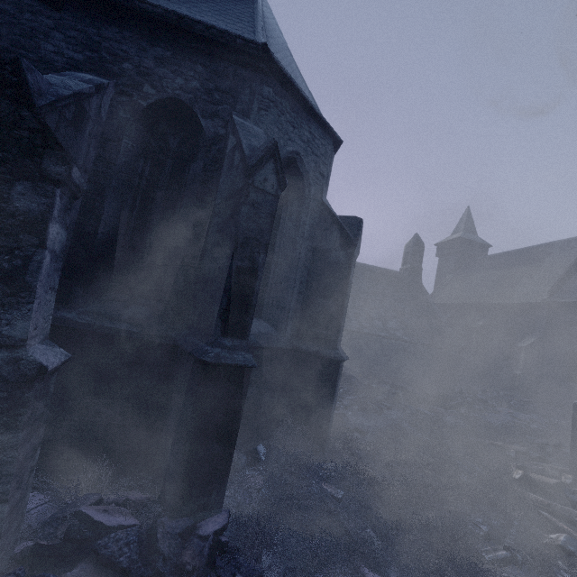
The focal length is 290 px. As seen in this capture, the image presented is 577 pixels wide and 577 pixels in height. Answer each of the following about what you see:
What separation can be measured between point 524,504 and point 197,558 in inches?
246

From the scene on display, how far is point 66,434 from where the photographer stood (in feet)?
13.2

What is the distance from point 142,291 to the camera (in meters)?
5.05

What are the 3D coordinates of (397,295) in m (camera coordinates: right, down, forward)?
(9.27, 0.58, 24.62)

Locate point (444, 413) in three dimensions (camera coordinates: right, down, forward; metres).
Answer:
(6.79, 5.42, 12.52)

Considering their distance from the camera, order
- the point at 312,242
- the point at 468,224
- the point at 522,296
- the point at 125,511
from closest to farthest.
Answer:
the point at 125,511 < the point at 312,242 < the point at 522,296 < the point at 468,224

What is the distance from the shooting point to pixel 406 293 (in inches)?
992

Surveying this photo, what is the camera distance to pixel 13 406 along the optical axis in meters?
2.51

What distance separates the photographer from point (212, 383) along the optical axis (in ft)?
11.6

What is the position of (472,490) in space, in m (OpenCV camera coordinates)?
(3.60, 3.95, 5.64)

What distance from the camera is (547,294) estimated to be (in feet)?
66.1

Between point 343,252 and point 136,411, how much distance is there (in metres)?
4.95

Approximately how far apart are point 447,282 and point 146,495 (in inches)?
1393

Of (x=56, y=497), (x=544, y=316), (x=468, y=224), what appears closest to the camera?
(x=56, y=497)

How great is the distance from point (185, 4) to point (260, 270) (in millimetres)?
5634

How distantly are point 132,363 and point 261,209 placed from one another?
9.48ft

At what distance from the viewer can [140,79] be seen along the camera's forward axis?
4.96 meters

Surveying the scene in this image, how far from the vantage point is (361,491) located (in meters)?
4.77

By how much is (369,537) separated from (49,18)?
9.18 meters

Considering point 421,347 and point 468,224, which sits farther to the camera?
point 468,224

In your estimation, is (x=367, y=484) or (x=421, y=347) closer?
(x=367, y=484)

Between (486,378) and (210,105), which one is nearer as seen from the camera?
(210,105)

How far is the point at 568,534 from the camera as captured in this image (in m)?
4.70
